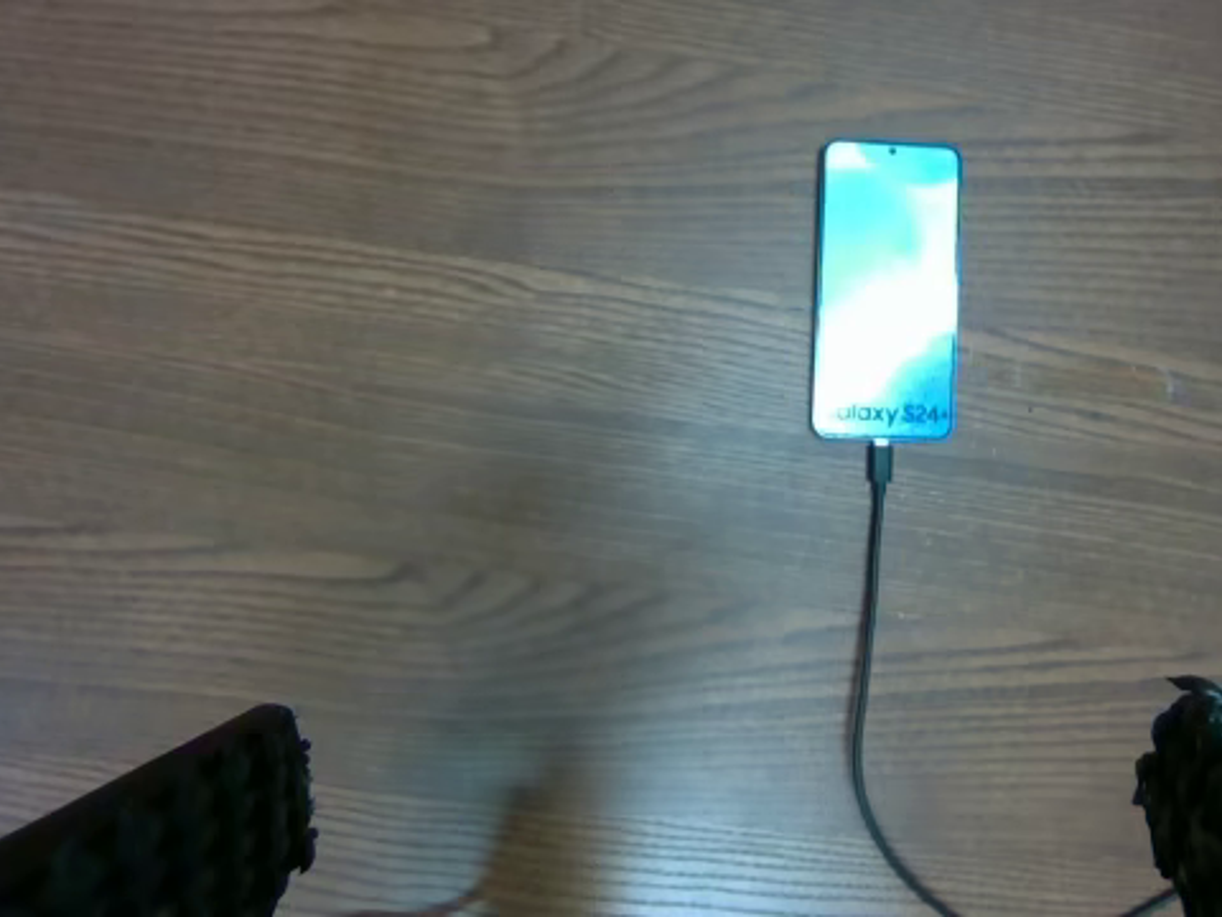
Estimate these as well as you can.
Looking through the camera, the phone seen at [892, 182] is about 43.8 centimetres away.
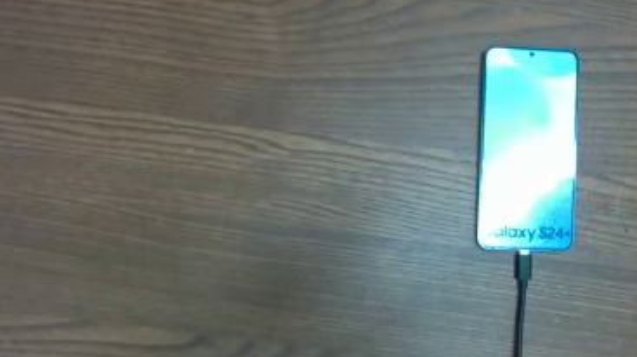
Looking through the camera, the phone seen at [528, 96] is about 43.8 centimetres away.
